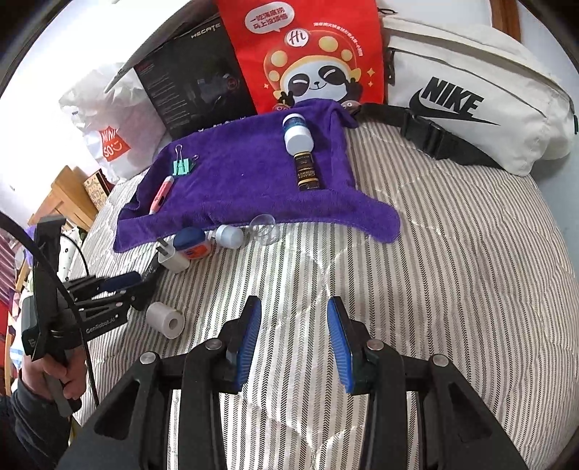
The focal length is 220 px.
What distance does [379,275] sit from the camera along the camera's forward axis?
0.178 m

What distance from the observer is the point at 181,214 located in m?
0.227

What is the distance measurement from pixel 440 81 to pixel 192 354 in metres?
0.379

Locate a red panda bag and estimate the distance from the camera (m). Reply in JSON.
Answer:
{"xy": [307, 54], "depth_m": 0.244}

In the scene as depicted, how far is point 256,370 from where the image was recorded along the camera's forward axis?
15.6cm

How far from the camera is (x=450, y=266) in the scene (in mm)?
163

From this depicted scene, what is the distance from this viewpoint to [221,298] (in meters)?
0.200

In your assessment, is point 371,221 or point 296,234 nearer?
point 371,221

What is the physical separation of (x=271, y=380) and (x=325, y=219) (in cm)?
15.1

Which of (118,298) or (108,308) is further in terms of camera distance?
(118,298)

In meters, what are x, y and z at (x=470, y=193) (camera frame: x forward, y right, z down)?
(0.198, 0.209, -0.062)

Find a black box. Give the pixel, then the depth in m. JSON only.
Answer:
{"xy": [195, 83], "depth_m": 0.298}

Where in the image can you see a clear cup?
[264,227]

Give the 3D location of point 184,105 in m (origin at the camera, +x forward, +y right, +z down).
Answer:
(0.336, -0.217, -0.278)

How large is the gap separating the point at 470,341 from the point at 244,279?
0.688ft

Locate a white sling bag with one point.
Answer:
[470, 97]

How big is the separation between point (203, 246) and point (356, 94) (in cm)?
32.7

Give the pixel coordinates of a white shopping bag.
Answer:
[108, 123]

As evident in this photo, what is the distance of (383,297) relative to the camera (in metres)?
0.167

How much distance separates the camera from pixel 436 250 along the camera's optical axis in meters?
0.176

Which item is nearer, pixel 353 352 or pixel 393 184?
pixel 353 352

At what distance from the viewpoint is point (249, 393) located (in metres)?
0.146
